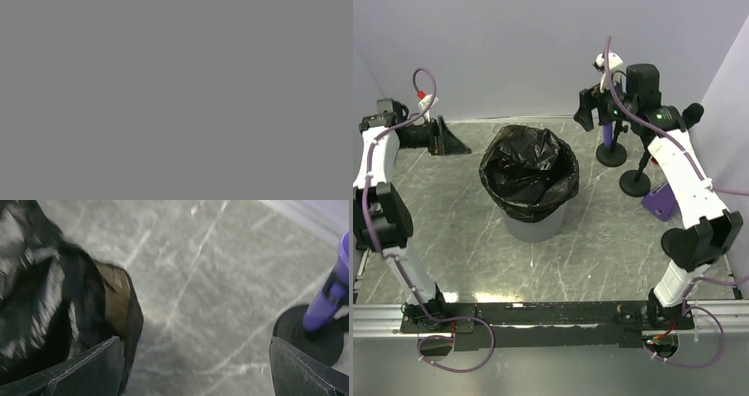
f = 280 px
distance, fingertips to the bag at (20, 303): 13 centimetres
